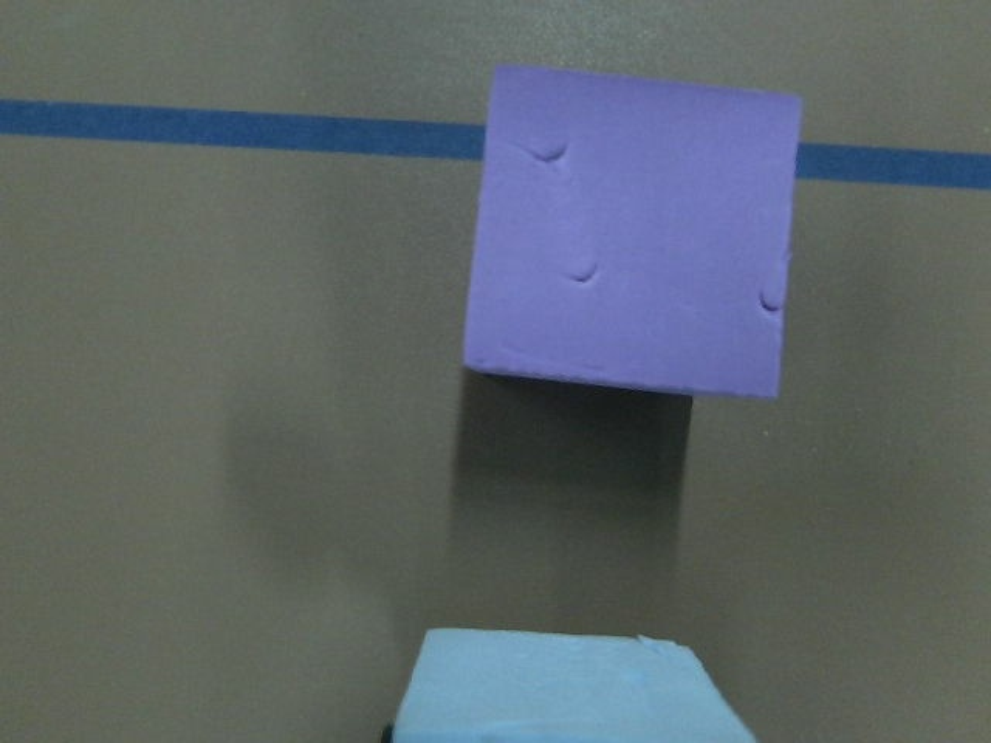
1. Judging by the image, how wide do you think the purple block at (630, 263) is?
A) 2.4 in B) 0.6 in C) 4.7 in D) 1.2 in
A) 2.4 in
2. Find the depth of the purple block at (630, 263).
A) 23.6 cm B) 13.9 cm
B) 13.9 cm
